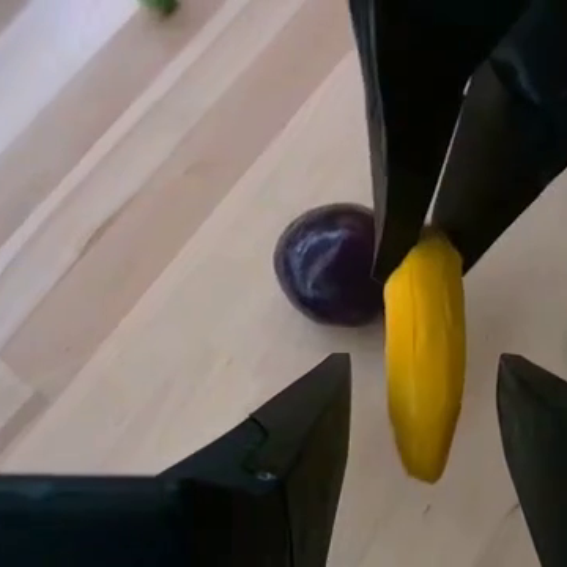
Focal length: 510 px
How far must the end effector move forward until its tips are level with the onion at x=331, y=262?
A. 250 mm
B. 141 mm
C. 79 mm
B.
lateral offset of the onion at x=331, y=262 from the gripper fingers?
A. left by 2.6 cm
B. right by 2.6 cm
A.
